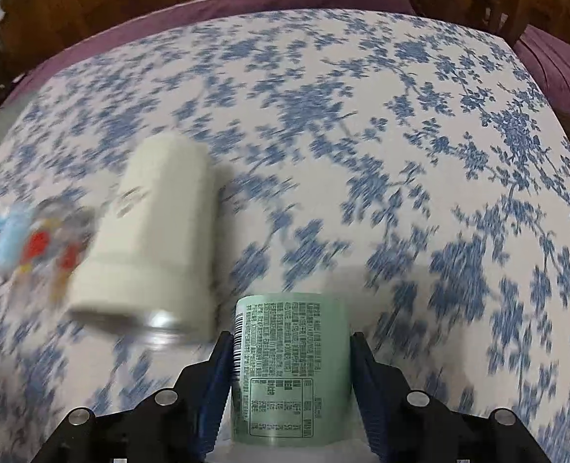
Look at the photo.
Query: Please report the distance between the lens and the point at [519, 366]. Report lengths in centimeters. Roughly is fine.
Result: 15
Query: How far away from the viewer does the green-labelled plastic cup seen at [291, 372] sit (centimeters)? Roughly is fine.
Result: 9
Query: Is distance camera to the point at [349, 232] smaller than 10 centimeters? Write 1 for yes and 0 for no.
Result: 0
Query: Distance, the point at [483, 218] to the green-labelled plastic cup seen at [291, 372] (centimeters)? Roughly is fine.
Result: 20
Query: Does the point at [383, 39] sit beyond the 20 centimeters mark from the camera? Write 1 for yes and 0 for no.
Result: 1
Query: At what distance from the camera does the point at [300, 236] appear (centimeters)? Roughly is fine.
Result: 22
